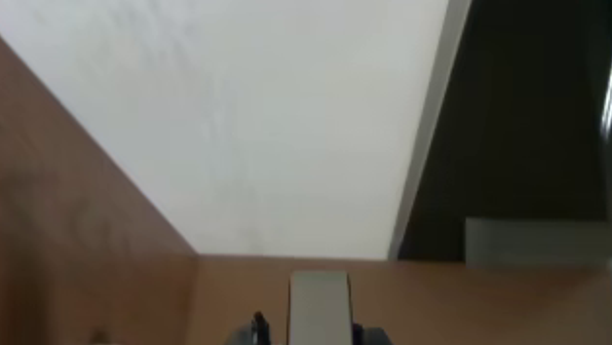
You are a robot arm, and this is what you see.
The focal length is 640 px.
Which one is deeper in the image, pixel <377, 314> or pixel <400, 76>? pixel <377, 314>
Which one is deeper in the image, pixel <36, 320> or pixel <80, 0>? pixel <36, 320>
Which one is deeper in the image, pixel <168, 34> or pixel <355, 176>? pixel <355, 176>
